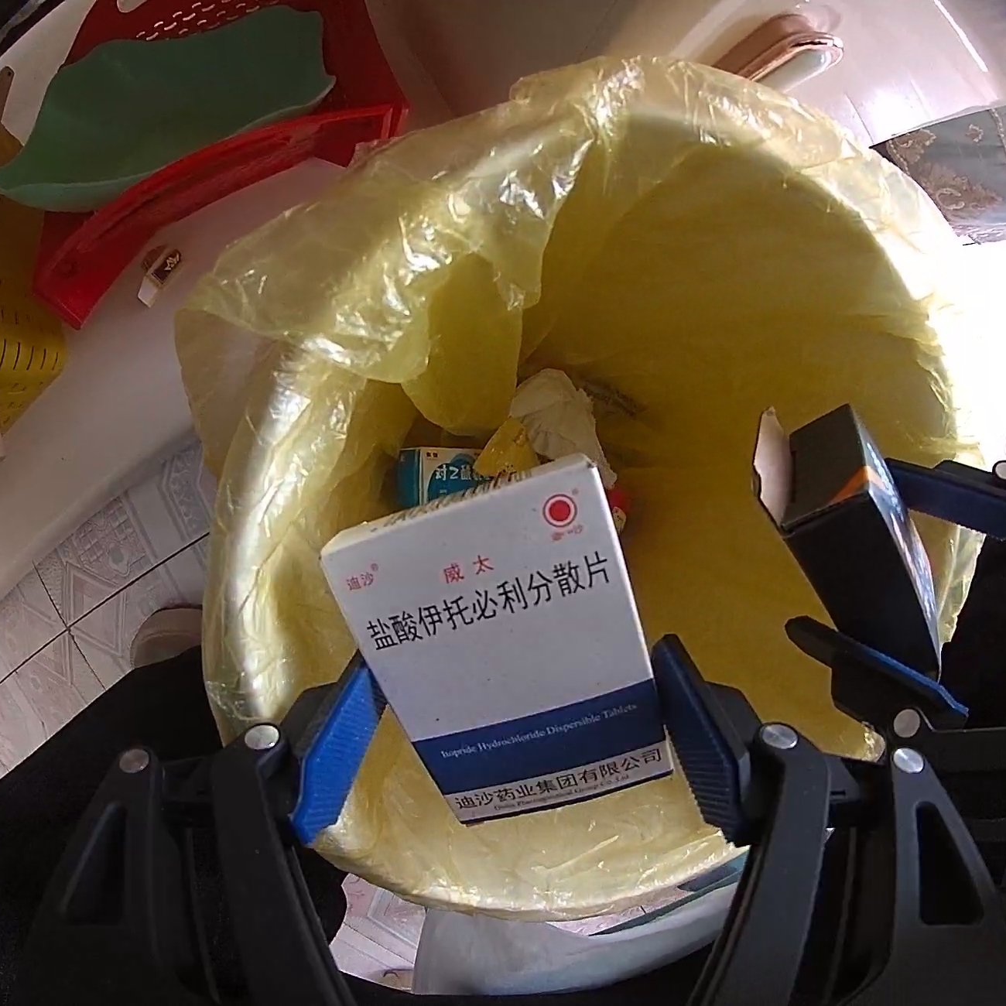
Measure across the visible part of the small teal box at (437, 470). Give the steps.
Real size ≈ 5.0 cm
Edge pixels: (395, 481), (475, 461)
Apparent size = √((475 - 395)² + (481 - 461)²) = 82 px
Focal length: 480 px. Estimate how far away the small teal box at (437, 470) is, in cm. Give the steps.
Distance from the camera = focal length × real size / apparent size = 480 × 5.0 / 82 = 29.3 cm
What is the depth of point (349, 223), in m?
0.068
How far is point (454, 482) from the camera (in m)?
0.283
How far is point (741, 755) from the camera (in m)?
0.069
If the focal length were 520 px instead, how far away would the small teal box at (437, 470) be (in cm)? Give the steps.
Distance from the camera = focal length × real size / apparent size = 520 × 5.0 / 82 = 31.7 cm
